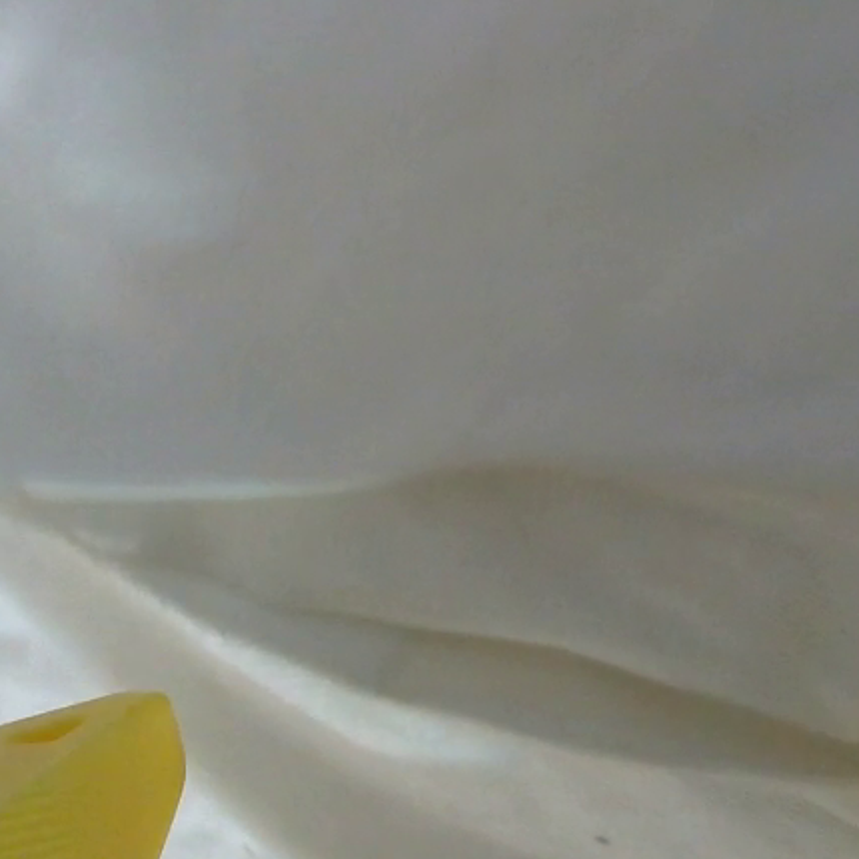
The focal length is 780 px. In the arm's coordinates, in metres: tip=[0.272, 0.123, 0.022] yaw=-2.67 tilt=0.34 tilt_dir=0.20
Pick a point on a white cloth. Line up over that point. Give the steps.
White cloth: pixel (584, 378)
Going straight down, the gripper lands at: (575, 668)
Offset right in the image ~ 0.002 m
Offset up in the image ~ 0.041 m
Image right, in the arm's axes = (cos(yaw), sin(yaw)) = (cos(-2.67), sin(-2.67)) = (-0.891, -0.454)
Image up, in the arm's axes = (-sin(yaw), cos(yaw)) = (0.454, -0.891)
Move = offset right * image right + offset up * image up = 0.002 * (-0.891, -0.454) + 0.041 * (0.454, -0.891) = (0.017, -0.037) m
Goal = tip + move = (0.272, 0.123) + (0.017, -0.037) = (0.289, 0.086) m
Length of the move = sqrt(0.017**2 + (-0.037)**2) = 0.041 m
Lined up before moving (within 0.02 m)? 0.041 >= 0.02, so no
